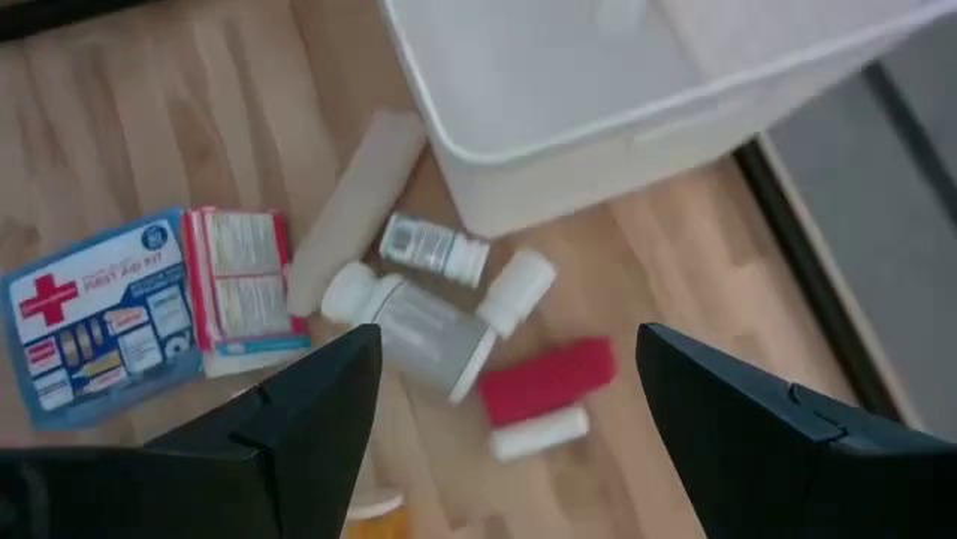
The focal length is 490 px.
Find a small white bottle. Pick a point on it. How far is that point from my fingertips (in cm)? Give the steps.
Where the fingertips would meet: pixel (522, 352), depth ≈ 10.9 cm
Small white bottle: pixel (423, 246), depth ≈ 38.5 cm
Forward = object depth - fingertip depth = 38.5 - 10.9 = 27.6 cm
Right of the fingertips ≈ -5.1 cm
Down from the fingertips ≈ -3.7 cm
Straight-line distance = √(forward² + right² + down²) = √(27.6² + (-5.1)² + (-3.7)²) = 28.3 cm
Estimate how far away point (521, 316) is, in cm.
39.4
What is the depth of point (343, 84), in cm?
47.0
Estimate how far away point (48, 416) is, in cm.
35.8
